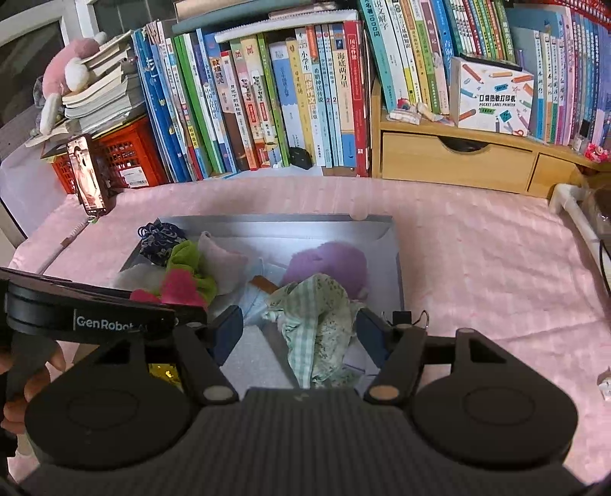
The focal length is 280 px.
How much farther off is the spot at pixel 117,252 than the green checked cloth seen at 316,324 (centimeters)? A rough figure will do. Answer in a sentence.
Along the optical axis, the spot at pixel 117,252 is offset behind the green checked cloth seen at 316,324 by 18 cm.
Locate any tray and estimate the distance from the camera (centimeters).
275,223, 33 cm
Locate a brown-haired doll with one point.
No brown-haired doll in view, so I can't say.
